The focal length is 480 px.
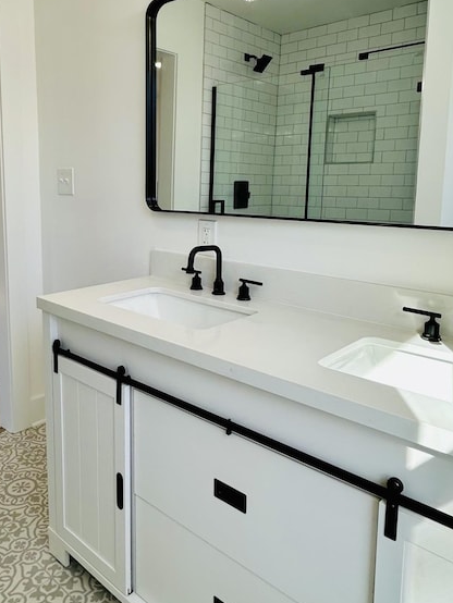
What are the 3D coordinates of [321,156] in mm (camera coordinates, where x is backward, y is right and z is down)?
(-1406, 283, -437)

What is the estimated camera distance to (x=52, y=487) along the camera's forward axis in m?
1.69

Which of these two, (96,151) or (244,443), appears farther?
(96,151)

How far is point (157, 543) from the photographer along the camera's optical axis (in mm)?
1373

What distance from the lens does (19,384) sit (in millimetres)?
2485

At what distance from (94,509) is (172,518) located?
1.18 ft

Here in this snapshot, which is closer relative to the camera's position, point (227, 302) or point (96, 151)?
point (227, 302)

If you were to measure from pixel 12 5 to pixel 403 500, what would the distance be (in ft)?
8.32

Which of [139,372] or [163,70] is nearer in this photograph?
[139,372]

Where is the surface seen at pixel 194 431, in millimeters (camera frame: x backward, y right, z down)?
(-1195, -82, 307)

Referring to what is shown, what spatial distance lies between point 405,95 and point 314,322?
65 centimetres

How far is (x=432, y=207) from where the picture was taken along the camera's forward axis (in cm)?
124

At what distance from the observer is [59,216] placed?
2300 millimetres

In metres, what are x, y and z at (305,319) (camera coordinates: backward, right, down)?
(-1.38, 0.22, 0.04)

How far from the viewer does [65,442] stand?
5.21ft

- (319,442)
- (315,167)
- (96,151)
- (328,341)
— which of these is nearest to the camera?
(319,442)

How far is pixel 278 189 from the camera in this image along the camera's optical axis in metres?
1.51

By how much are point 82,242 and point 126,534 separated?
1.28 metres

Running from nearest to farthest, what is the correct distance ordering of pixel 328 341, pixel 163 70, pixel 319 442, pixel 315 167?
pixel 319 442 → pixel 328 341 → pixel 315 167 → pixel 163 70

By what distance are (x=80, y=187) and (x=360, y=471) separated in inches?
69.3

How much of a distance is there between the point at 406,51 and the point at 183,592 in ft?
4.96

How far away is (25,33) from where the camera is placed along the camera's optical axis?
217 centimetres

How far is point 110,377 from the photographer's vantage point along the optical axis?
1.36 m
